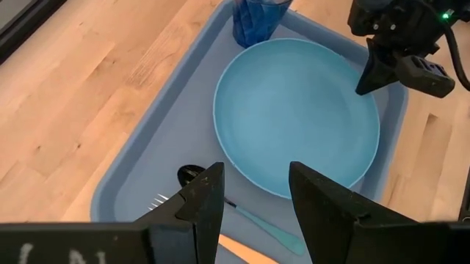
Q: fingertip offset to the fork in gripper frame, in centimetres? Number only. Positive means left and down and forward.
0.1, 19.4, 14.0
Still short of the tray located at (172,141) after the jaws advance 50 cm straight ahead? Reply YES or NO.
NO
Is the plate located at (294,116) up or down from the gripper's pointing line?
down
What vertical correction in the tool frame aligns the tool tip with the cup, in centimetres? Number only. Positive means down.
-9.8
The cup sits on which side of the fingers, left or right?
right
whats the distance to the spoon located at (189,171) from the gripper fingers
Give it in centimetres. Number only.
21.1
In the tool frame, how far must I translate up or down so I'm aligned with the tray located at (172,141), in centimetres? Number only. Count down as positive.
7.1
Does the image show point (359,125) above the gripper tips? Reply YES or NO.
YES
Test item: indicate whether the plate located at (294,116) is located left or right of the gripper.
right
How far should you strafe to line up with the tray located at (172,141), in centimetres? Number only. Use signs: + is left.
10.3
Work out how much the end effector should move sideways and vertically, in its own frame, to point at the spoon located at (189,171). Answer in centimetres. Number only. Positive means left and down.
7.1, 9.4
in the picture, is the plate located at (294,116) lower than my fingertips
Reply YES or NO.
NO
